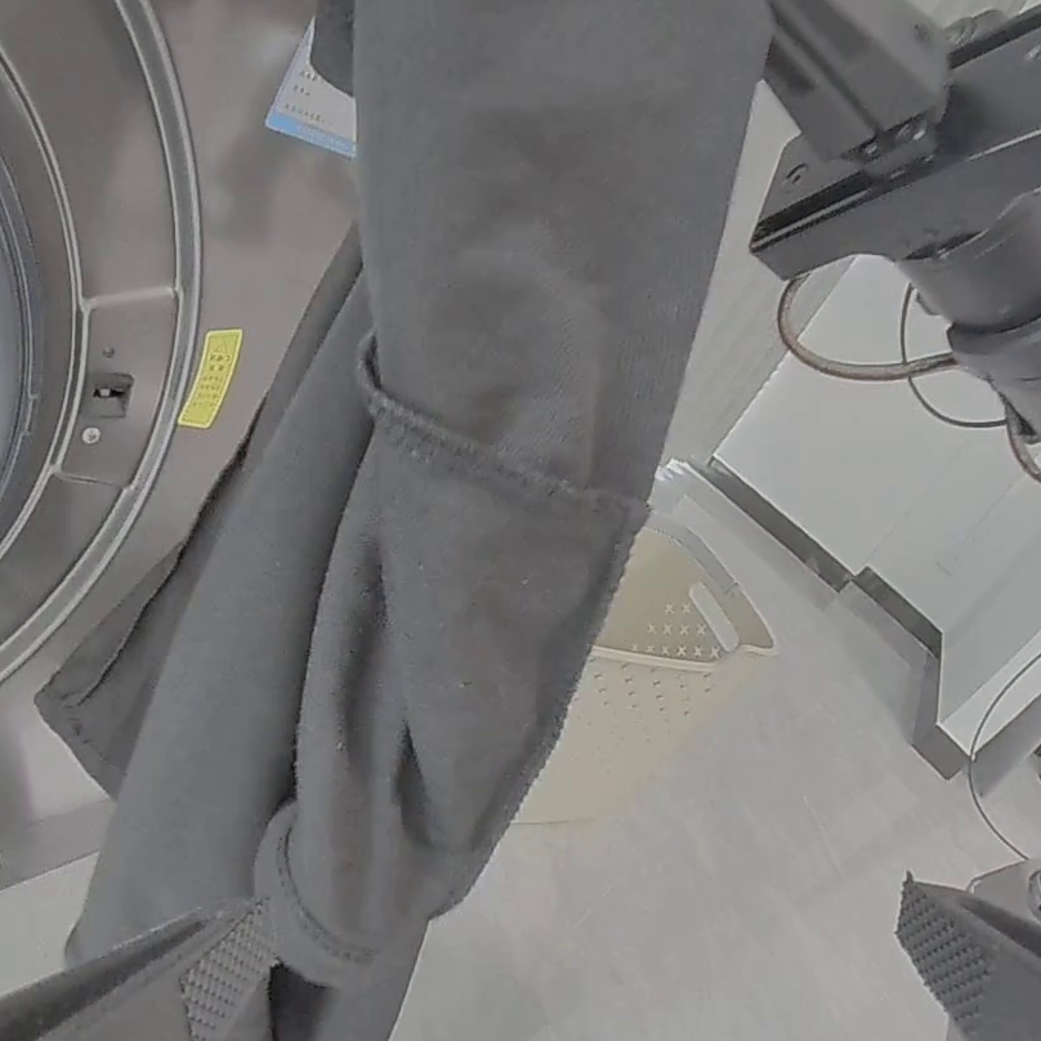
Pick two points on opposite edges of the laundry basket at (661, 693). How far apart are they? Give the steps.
Physical size ≈ 34.7 cm
Edges: (611, 811), (716, 565)
Size in the image = sqrt((716 - 611)^2 + (811 - 565)^2) = 267 px
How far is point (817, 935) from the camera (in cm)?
90.3
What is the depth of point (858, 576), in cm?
250.7
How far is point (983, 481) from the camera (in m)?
2.188
